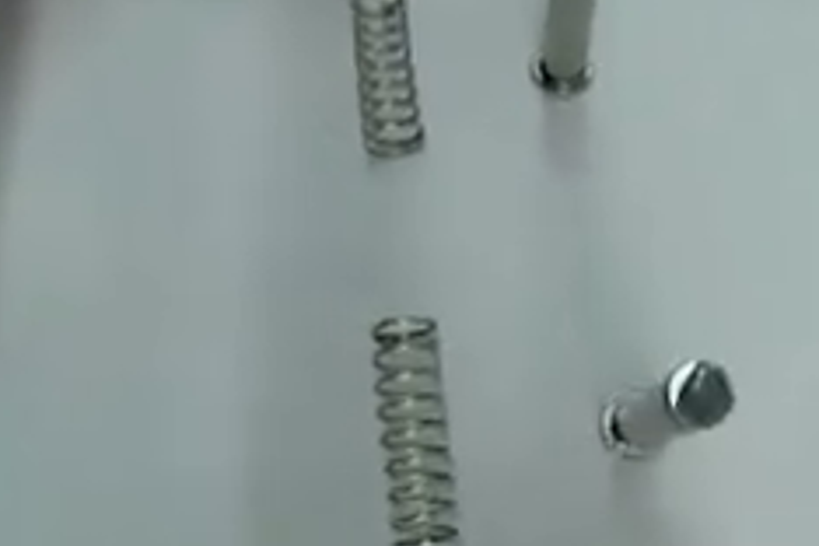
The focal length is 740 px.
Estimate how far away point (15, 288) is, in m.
0.18
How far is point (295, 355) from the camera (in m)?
0.17
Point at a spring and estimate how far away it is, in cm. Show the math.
Pixel: (407, 344)
Edge pixels: (400, 315), (427, 545)
Size in the image = √((427 - 400)² + (545 - 315)²) = 232 px
Actual size ≈ 5.4 cm
Distance = focal length × actual size / size in the image = 740 × 5.4 / 232 = 17.2 cm
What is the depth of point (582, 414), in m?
0.17
